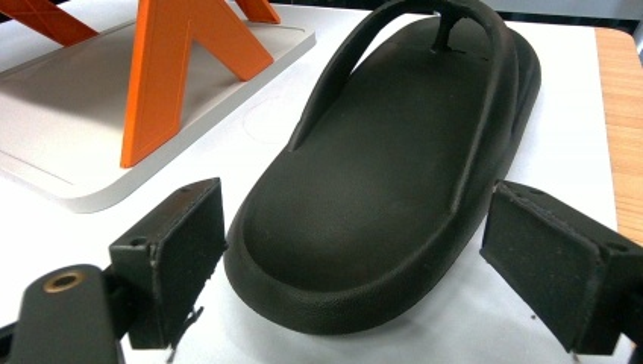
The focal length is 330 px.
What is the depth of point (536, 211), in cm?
7.6
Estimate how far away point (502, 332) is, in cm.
11.6
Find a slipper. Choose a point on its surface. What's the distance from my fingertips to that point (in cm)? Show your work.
Where the fingertips would meet: at (347, 200), depth ≈ 11.2 cm
Slipper: at (360, 214), depth ≈ 13.2 cm
Forward = object depth − fingertip depth = 13.2 − 11.2 = 2.0 cm
Right of the fingertips ≈ 0.7 cm
Down from the fingertips ≈ 0.7 cm
Distance = √(forward² + right² + down²) = √(2.0² + 0.7² + 0.7²) = 2.2 cm
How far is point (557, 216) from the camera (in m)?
0.073
